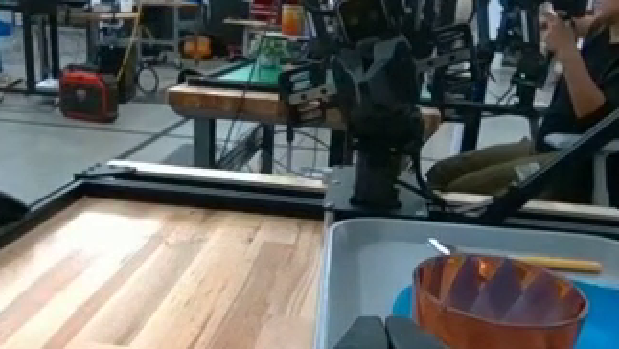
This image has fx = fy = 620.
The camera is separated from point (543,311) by 32.9 cm.
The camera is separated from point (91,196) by 79.7 cm.
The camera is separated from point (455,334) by 29.8 cm.
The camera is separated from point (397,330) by 9.6 cm.
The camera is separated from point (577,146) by 72.4 cm.
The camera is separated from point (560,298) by 32.6 cm.
